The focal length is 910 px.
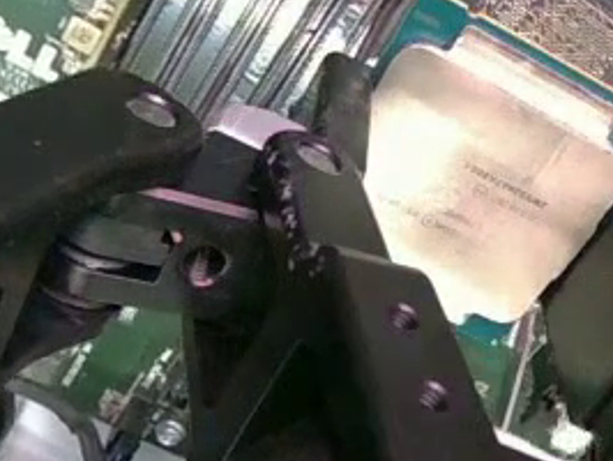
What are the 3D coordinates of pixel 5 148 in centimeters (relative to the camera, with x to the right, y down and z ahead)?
(-2.8, -0.8, 9.0)

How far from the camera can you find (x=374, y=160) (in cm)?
14.3

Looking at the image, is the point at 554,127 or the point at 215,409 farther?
the point at 554,127

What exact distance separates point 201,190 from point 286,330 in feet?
0.078

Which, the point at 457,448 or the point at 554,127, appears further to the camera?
the point at 554,127

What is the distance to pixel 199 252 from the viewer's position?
109mm

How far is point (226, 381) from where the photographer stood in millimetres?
106

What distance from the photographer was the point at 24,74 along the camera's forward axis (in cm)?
20.4

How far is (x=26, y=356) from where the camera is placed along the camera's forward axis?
10.0cm

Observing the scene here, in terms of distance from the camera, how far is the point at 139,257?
10.5cm

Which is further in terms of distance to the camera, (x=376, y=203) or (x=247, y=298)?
(x=376, y=203)

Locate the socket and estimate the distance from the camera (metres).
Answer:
[604,21], 0.175 metres

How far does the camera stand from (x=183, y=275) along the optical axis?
0.107 m

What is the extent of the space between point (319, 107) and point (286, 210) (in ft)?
0.110

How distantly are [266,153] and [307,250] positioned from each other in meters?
0.024

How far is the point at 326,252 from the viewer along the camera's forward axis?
93 mm

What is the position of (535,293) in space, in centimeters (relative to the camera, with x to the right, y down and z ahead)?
(3.9, 1.1, 15.3)

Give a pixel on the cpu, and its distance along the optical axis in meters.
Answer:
(489, 171), 0.142 meters

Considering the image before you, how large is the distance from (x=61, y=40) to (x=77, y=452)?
0.143 m
